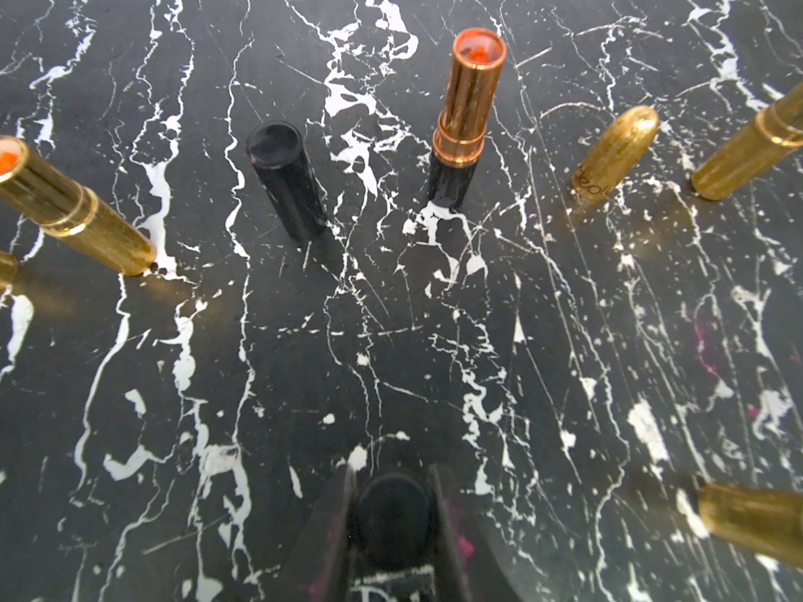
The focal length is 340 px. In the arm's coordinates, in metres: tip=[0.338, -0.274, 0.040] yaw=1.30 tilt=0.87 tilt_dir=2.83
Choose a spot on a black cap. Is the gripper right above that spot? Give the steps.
Black cap: at (394, 513)
Going straight down, the gripper lands at: (393, 475)
Gap right in the image ≈ -0.002 m
Gap up in the image ≈ -0.004 m
Image right, in the arm's axes = (cos(yaw), sin(yaw)) = (cos(1.30), sin(1.30)) = (0.267, 0.964)
Image up, in the arm's axes = (-sin(yaw), cos(yaw)) = (-0.964, 0.267)
Move = gap right * image right + gap up * image up = -0.002 * (0.267, 0.964) + (-0.004) * (-0.964, 0.267) = (0.003, -0.003) m
Target = tip + move = (0.338, -0.274) + (0.003, -0.003) = (0.341, -0.277) m
Length of the move = sqrt(0.003^2 + (-0.003)^2) = 0.004 m
Lined up (within 0.02 m)? 0.004 < 0.02, so yes
